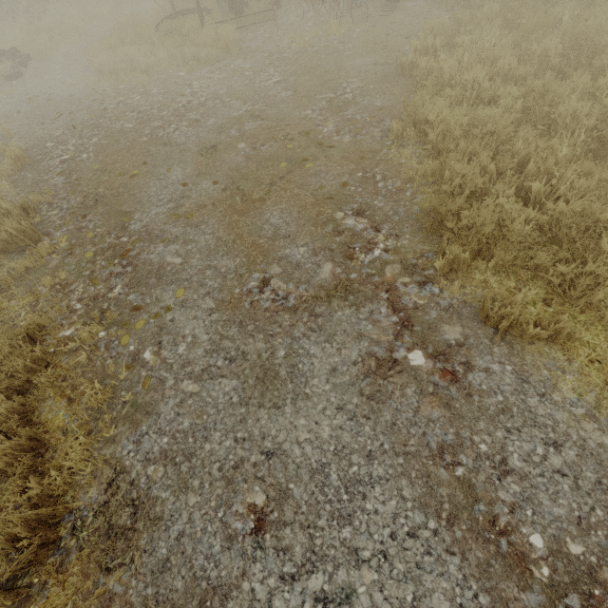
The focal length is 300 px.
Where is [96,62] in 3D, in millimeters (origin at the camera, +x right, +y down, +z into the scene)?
(-6279, -7313, 9195)

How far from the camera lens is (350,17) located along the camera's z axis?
9.20 m

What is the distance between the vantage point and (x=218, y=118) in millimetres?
6484

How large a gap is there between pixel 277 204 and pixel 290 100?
350 cm

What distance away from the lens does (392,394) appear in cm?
270

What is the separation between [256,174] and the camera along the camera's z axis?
198 inches

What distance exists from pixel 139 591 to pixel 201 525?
55cm

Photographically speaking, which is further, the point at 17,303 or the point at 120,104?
the point at 120,104

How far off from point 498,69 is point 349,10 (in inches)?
285

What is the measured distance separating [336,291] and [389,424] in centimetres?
149

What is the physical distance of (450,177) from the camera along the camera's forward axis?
3.90 meters

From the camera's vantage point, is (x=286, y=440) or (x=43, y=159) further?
(x=43, y=159)

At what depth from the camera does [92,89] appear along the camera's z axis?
8.77m

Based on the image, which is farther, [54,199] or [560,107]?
[54,199]

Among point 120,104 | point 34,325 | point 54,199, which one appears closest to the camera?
point 34,325

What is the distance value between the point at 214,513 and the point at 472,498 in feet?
6.38

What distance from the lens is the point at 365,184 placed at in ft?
14.6

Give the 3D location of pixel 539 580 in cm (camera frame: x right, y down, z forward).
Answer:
(148, 175, 192)

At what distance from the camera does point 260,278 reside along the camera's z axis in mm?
3707

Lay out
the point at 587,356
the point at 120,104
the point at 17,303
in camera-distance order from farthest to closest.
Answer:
the point at 120,104 > the point at 17,303 > the point at 587,356

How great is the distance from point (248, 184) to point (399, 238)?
8.60ft

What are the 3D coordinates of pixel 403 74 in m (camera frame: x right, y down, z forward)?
(2.09, -4.83, 6.40)

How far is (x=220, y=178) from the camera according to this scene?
5.13 metres
